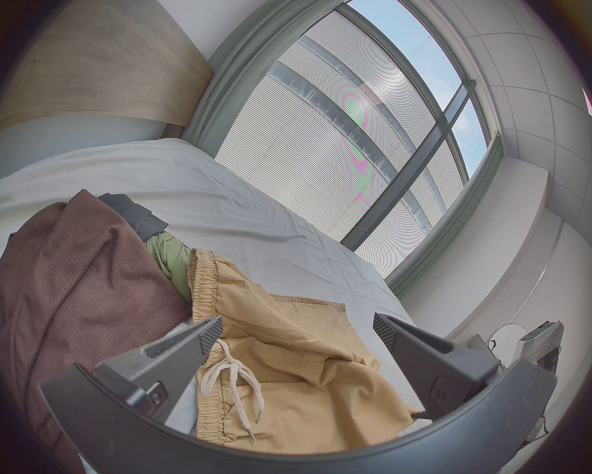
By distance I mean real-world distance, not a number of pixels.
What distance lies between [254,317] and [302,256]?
0.457 meters

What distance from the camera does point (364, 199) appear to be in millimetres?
1374

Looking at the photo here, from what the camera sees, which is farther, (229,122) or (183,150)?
(229,122)

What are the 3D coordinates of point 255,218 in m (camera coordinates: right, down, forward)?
(-0.159, -0.072, 0.626)

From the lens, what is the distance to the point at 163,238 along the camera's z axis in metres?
0.210

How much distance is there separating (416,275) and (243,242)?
6.751 ft

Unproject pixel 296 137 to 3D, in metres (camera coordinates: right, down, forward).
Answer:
(0.005, -0.694, 1.026)

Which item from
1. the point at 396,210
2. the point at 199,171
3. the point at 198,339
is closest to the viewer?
the point at 198,339

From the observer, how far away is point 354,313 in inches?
20.85

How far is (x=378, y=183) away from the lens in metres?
1.316

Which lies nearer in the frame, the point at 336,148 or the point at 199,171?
the point at 199,171

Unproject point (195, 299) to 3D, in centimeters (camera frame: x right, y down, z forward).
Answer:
(-12.1, 7.5, 16.8)

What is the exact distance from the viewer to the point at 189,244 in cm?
30.4

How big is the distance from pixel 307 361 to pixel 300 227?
2.547 ft

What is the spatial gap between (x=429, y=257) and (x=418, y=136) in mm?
1324

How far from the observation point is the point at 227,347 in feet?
0.511

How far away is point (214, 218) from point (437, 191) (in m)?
1.979

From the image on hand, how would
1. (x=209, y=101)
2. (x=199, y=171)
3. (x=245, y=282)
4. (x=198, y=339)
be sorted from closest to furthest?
1. (x=198, y=339)
2. (x=245, y=282)
3. (x=199, y=171)
4. (x=209, y=101)

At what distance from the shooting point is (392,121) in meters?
1.043

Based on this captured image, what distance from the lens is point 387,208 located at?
1.301 meters

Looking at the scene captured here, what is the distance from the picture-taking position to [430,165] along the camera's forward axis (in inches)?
46.52

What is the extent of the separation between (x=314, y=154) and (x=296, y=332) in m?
1.173

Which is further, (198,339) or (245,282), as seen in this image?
(245,282)
